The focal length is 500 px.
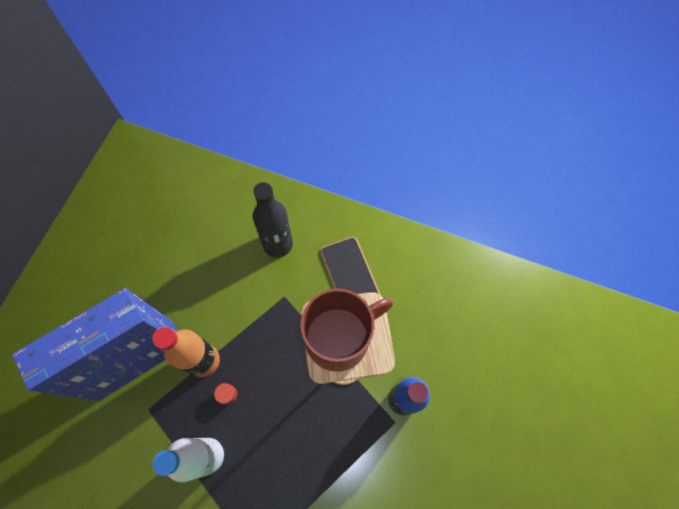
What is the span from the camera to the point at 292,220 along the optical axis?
1.025 m

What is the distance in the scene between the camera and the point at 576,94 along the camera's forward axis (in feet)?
6.990

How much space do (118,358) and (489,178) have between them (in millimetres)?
1594

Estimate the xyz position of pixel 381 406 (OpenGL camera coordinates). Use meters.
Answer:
(0.075, -0.273, -0.904)

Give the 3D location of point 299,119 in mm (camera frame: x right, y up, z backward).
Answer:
(-163, 555, -2071)

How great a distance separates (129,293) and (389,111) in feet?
5.179

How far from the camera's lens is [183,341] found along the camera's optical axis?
75.0 cm

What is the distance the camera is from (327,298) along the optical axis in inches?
24.63

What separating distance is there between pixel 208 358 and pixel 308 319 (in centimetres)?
29.5

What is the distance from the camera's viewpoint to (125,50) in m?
2.178

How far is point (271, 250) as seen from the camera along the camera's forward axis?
0.963 meters

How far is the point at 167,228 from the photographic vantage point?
101.5cm

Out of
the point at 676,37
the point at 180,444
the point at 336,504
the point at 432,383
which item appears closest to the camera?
the point at 180,444

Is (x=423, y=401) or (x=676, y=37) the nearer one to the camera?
(x=423, y=401)

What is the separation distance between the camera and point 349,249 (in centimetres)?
99.6

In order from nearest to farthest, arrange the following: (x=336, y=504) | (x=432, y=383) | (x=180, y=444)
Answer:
(x=180, y=444), (x=336, y=504), (x=432, y=383)

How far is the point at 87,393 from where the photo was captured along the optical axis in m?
0.834

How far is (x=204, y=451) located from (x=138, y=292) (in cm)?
36.3

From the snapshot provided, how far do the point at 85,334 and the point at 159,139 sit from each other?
518mm

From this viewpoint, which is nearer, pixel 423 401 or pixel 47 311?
pixel 423 401

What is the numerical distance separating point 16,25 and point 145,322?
0.505 m

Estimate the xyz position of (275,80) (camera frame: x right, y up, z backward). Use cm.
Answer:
(-27.2, 73.9, -213.6)
